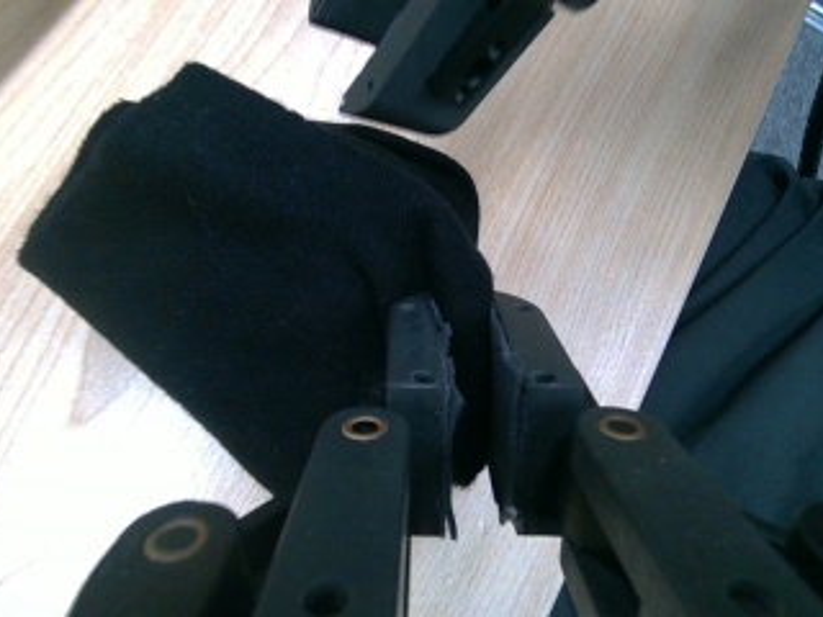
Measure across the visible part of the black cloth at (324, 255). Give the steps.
Physical span ≈ 6.0 cm
Endpoints: (186, 407), (422, 149)
Apparent span = √((422 − 186)² + (407 − 149)²) = 350 px
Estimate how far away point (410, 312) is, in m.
0.09
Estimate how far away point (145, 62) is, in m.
0.16
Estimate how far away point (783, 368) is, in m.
0.22
